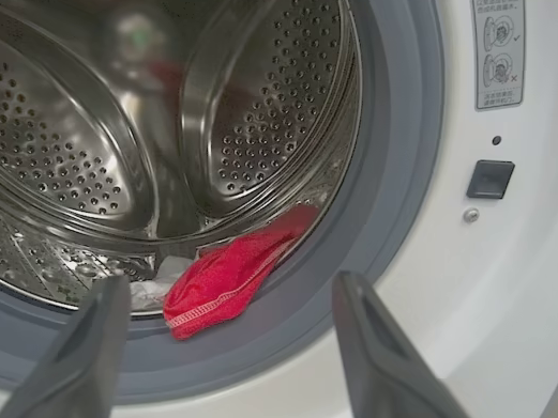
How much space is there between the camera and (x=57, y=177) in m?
0.635

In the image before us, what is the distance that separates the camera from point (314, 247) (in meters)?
0.351

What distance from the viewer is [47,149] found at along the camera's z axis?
62.0 centimetres

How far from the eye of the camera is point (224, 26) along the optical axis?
0.572m

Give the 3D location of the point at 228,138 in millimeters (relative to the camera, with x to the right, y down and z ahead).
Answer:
(-61, -85, 646)

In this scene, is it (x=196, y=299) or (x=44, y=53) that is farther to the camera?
(x=44, y=53)

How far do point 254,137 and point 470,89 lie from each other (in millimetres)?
398

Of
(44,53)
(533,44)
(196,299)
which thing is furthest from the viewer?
(44,53)

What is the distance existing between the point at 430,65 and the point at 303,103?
1.204 ft

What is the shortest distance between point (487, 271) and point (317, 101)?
0.339 metres

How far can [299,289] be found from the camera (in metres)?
0.340

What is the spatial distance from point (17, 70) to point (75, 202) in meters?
0.172

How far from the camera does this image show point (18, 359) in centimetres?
30.3

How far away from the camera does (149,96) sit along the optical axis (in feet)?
2.003

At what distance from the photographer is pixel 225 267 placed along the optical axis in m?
0.371

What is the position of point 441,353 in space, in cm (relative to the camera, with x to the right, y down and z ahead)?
(10.6, 9.6, 34.6)

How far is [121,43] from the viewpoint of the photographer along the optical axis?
0.583 metres

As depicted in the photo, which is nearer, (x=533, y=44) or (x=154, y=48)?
(x=533, y=44)

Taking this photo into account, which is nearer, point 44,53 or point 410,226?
point 410,226

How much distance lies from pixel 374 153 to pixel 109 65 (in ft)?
1.316

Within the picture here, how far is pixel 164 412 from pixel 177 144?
369 millimetres

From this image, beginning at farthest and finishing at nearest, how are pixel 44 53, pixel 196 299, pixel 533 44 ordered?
pixel 44 53, pixel 196 299, pixel 533 44

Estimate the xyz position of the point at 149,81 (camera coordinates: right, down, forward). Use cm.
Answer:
(-14.9, -14.6, 60.4)
